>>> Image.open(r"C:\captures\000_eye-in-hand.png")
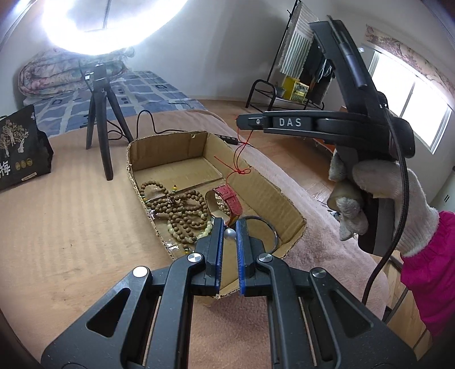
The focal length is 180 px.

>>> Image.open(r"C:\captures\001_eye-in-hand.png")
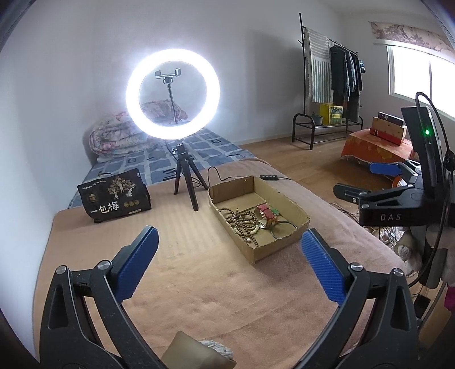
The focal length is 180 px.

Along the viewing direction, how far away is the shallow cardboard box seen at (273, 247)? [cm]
~33.1 centimeters
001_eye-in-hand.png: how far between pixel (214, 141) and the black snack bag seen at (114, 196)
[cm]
~84.7 centimeters
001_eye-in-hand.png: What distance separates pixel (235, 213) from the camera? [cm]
~48.7 centimeters
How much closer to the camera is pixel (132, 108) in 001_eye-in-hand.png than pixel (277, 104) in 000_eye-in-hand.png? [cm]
185.1 centimeters
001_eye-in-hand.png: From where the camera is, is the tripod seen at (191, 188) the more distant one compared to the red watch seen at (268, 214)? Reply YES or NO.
YES
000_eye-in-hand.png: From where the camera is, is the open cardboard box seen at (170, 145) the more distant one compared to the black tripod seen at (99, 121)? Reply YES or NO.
YES
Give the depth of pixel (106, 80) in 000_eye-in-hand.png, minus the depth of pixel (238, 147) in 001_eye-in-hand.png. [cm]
-83.6 centimeters
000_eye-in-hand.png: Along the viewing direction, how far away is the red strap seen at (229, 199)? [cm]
~22.0 centimeters
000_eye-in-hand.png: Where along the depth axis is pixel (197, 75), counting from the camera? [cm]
~151.4 centimeters
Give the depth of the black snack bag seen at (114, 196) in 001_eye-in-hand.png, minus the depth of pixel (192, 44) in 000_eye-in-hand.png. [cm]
-77.0 centimeters
